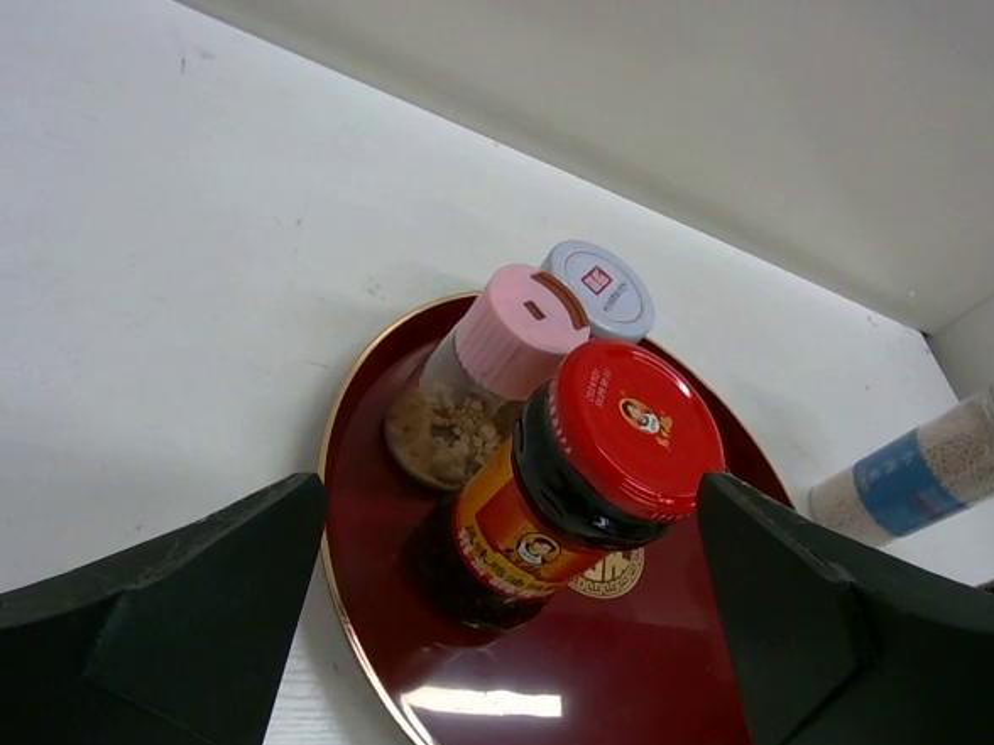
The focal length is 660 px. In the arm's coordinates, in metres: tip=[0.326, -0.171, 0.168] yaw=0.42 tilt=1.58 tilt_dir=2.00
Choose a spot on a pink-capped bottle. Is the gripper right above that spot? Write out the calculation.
Pink-capped bottle: at (460, 406)
Going straight down, the gripper lands at: (314, 683)
Offset right in the picture: about 0.023 m
Offset up in the picture: about 0.103 m
Picture right, in the arm's axes = (cos(yaw), sin(yaw)) = (cos(0.42), sin(0.42)) = (0.913, 0.408)
Picture up, in the arm's axes = (-sin(yaw), cos(yaw)) = (-0.408, 0.913)
Move = offset right * picture right + offset up * picture up = 0.023 * (0.913, 0.408) + 0.103 * (-0.408, 0.913) = (-0.021, 0.103) m
Target = tip + move = (0.326, -0.171) + (-0.021, 0.103) = (0.305, -0.068) m
Distance to move = sqrt((-0.021)^2 + 0.103^2) = 0.105 m
Lined up (within 0.02 m)? 0.105 >= 0.02, so no
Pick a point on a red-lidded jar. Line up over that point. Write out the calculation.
Red-lidded jar: at (606, 456)
Going straight down, the gripper lands at: (314, 683)
Offset right in the picture: about 0.040 m
Offset up in the picture: about 0.033 m
Picture right, in the arm's axes = (cos(yaw), sin(yaw)) = (cos(0.42), sin(0.42)) = (0.913, 0.408)
Picture up, in the arm's axes = (-sin(yaw), cos(yaw)) = (-0.408, 0.913)
Move = offset right * picture right + offset up * picture up = 0.040 * (0.913, 0.408) + 0.033 * (-0.408, 0.913) = (0.023, 0.046) m
Target = tip + move = (0.326, -0.171) + (0.023, 0.046) = (0.349, -0.125) m
Distance to move = sqrt(0.023^2 + 0.046^2) = 0.051 m
Lined up to begin with (within 0.02 m)? 0.051 >= 0.02, so no
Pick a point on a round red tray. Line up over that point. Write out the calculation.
Round red tray: at (599, 708)
Going straight down, the gripper lands at: (314, 683)
Offset right in the picture: about 0.129 m
Offset up in the picture: about 0.009 m (as if seen from straight overhead; perspective puts the point's pixel below the landing spot)
Picture right, in the arm's axes = (cos(yaw), sin(yaw)) = (cos(0.42), sin(0.42)) = (0.913, 0.408)
Picture up, in the arm's axes = (-sin(yaw), cos(yaw)) = (-0.408, 0.913)
Move = offset right * picture right + offset up * picture up = 0.129 * (0.913, 0.408) + 0.009 * (-0.408, 0.913) = (0.114, 0.061) m
Target = tip + move = (0.326, -0.171) + (0.114, 0.061) = (0.440, -0.110) m
Distance to move = sqrt(0.114^2 + 0.061^2) = 0.129 m
Lined up to begin with (within 0.02 m)? 0.129 >= 0.02, so no
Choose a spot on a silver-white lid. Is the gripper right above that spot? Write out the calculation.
Silver-white lid: at (614, 296)
Going straight down, the gripper lands at: (314, 683)
Offset right in the picture: about 0.079 m
Offset up in the picture: about 0.164 m
Picture right, in the arm's axes = (cos(yaw), sin(yaw)) = (cos(0.42), sin(0.42)) = (0.913, 0.408)
Picture up, in the arm's axes = (-sin(yaw), cos(yaw)) = (-0.408, 0.913)
Move = offset right * picture right + offset up * picture up = 0.079 * (0.913, 0.408) + 0.164 * (-0.408, 0.913) = (0.005, 0.182) m
Target = tip + move = (0.326, -0.171) + (0.005, 0.182) = (0.331, 0.011) m
Distance to move = sqrt(0.005^2 + 0.182^2) = 0.182 m
Lined up (within 0.02 m)? 0.182 >= 0.02, so no
